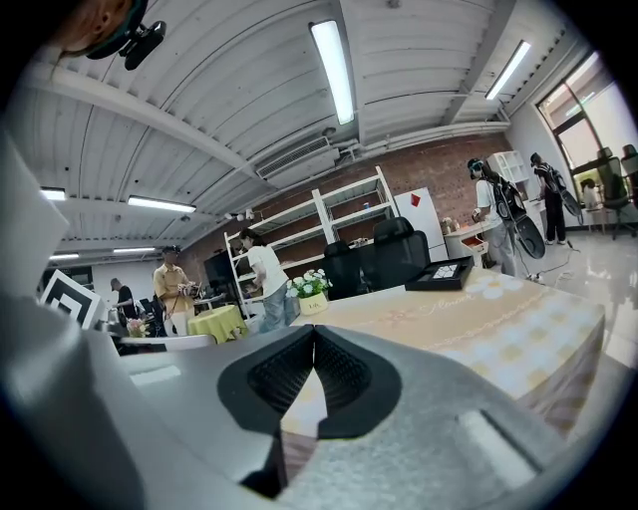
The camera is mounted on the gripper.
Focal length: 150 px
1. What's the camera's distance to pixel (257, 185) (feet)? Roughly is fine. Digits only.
10
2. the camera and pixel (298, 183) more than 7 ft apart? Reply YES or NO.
YES
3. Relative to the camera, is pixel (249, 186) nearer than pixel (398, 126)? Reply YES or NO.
NO
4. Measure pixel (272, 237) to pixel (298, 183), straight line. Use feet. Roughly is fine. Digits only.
4
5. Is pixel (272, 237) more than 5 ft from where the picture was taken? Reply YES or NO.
YES
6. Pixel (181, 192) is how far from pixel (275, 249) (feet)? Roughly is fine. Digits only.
7
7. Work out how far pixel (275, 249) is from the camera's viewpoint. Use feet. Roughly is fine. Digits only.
10
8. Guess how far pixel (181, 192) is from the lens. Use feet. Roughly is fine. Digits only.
7
